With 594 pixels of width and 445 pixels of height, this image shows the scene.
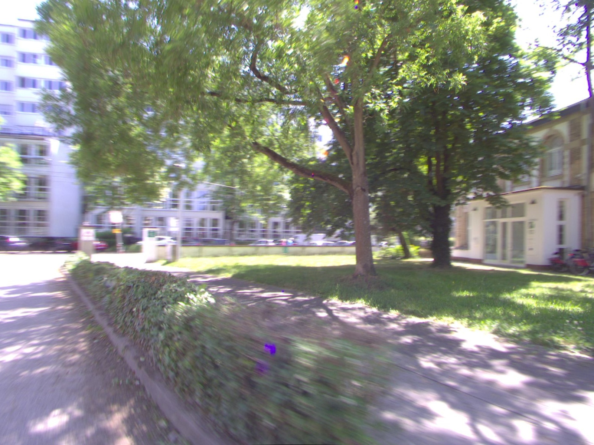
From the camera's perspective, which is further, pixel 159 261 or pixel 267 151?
pixel 159 261

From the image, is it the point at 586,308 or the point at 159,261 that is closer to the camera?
the point at 586,308

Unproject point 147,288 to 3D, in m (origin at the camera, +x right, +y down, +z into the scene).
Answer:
(-1.85, 0.78, 4.46)

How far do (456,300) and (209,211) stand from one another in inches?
1832

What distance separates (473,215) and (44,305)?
21.9 meters

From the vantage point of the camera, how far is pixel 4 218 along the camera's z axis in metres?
40.3

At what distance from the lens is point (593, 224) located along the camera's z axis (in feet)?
55.4

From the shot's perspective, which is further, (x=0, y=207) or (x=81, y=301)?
(x=0, y=207)

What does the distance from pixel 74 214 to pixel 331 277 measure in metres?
45.3

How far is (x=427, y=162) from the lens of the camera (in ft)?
63.8

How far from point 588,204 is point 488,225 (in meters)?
5.90

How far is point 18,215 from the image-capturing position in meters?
38.5

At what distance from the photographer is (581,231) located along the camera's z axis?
17.3m

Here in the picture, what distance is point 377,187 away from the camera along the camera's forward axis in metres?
16.6

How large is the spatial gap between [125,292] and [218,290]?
379cm

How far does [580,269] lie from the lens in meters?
14.9

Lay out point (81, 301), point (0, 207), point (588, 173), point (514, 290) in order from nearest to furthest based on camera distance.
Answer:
point (81, 301) → point (514, 290) → point (588, 173) → point (0, 207)

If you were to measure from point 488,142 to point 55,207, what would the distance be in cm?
4317

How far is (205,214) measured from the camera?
51081 mm

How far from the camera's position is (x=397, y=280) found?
990 centimetres

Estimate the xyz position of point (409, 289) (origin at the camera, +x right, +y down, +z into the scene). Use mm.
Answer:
(2907, 1675, 9418)

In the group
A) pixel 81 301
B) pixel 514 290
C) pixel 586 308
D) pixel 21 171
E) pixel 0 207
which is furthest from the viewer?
pixel 0 207

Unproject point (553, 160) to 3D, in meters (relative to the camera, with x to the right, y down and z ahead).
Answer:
(14.08, -3.25, 20.14)
